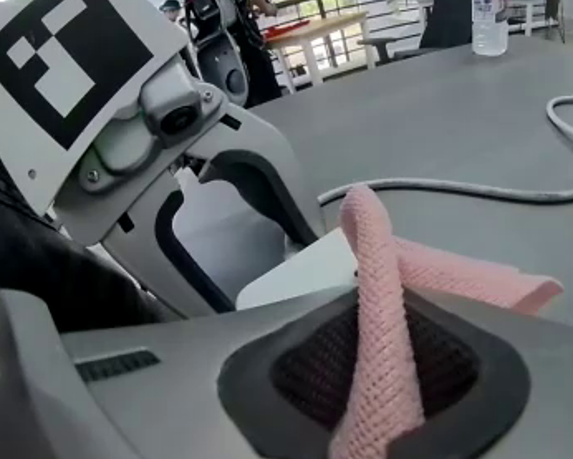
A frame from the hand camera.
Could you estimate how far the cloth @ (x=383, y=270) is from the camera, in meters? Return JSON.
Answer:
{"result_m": 0.093}
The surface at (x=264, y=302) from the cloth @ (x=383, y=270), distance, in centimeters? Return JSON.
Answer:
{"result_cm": 7.5}
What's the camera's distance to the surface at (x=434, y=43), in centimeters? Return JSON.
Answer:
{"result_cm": 86.3}
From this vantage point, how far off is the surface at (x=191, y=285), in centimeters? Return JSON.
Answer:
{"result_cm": 14.2}
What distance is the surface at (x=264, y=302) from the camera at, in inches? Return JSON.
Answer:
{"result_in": 5.7}
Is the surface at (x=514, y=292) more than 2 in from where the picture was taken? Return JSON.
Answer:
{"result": true}
